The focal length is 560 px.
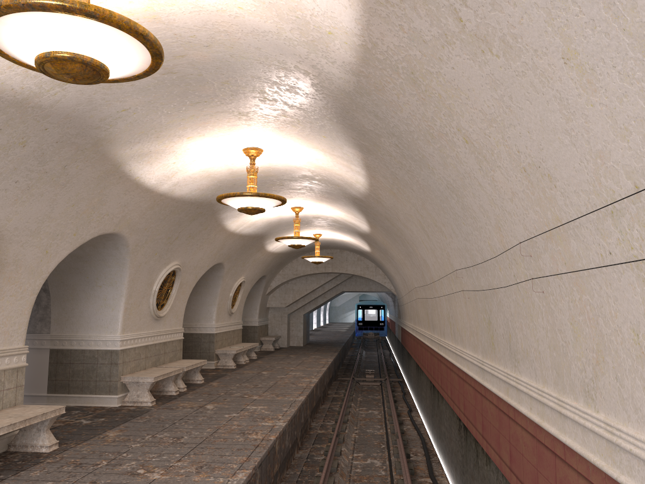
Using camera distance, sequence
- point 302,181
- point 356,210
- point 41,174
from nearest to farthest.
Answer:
point 41,174, point 302,181, point 356,210

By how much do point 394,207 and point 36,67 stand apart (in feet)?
18.5

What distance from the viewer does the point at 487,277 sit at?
494cm

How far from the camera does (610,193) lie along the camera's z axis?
7.32ft

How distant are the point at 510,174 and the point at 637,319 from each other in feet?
3.97

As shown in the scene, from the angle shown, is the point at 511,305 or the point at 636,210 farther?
the point at 511,305

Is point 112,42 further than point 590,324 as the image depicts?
Yes

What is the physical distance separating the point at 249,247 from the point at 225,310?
7.65 feet

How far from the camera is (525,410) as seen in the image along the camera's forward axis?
163 inches

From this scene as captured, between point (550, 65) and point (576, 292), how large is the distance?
1271mm

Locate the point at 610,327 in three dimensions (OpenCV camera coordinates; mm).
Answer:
(1323, 393, 2571)

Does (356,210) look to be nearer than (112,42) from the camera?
No

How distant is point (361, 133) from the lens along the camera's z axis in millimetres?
5773

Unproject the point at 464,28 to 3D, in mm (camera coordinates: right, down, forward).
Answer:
(666, -1003, 2620)

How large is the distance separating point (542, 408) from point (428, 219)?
317 centimetres

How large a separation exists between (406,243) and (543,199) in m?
6.88

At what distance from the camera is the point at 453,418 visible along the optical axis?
8657mm

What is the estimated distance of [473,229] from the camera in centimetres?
478

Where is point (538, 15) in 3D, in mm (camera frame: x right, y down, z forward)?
(798, -835, 2059)

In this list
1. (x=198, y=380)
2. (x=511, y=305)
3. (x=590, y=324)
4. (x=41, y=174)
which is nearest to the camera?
(x=590, y=324)

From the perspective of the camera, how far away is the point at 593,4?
1.77m

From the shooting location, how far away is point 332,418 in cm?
1396

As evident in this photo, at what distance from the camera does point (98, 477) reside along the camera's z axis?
574cm
